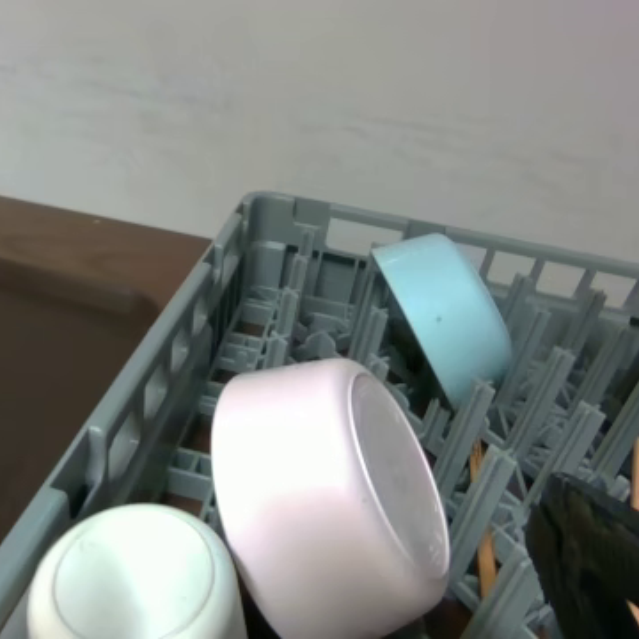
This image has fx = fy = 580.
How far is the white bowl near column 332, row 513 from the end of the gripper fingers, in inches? Approximately 4.1 inches
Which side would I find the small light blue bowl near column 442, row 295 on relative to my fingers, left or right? Right
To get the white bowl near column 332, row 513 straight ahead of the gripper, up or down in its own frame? Down
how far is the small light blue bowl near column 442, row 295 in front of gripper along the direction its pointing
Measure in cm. Approximately 23.7 centimeters
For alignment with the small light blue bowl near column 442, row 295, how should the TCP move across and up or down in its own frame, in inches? Right: 4.6 inches, down: 2.2 inches
